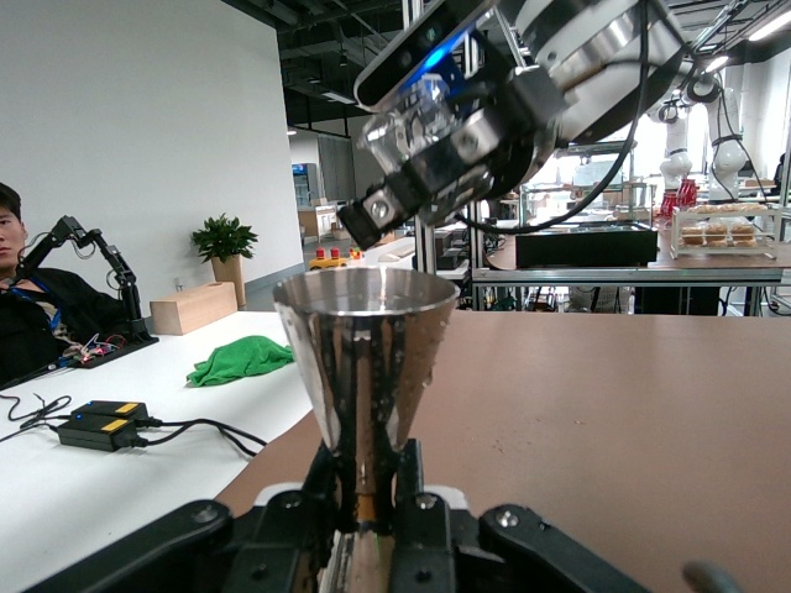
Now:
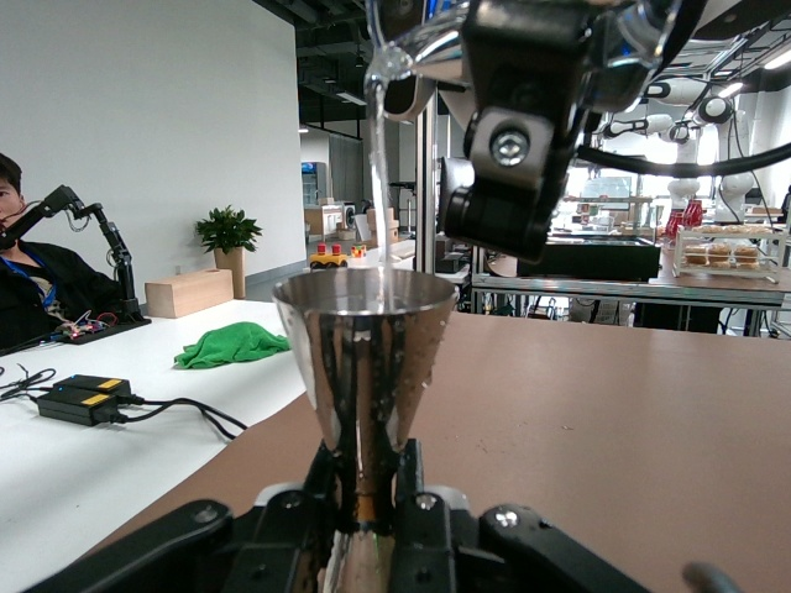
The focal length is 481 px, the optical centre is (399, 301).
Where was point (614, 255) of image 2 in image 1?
[612, 241]
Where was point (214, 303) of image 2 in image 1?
[219, 316]
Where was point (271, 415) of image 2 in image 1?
[288, 429]
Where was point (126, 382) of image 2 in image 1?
[143, 405]
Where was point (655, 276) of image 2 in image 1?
[654, 259]
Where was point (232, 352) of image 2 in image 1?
[243, 367]
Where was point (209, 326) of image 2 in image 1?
[217, 342]
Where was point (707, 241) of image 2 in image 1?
[703, 221]
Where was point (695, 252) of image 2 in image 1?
[692, 233]
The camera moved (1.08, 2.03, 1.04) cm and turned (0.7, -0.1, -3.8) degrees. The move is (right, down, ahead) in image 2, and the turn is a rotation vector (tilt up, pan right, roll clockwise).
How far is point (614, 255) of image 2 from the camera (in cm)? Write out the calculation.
Same point in image 1: (612, 241)
Lens distortion: small
Corrected for the turn = (612, 241) rotated by (-0.7, 0.1, 3.8) degrees = (616, 261)
Shift in y = 261 - 255 = 6 px, too small to triangulate
Estimated depth: about 168.4 cm
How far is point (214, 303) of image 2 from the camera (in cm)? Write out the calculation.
Same point in image 1: (219, 316)
Lens distortion: small
Corrected for the turn = (219, 316) rotated by (-0.7, 0.1, 3.8) degrees = (219, 310)
Shift in y = 310 - 303 = 7 px, too small to triangulate
Estimated depth: about 137.0 cm
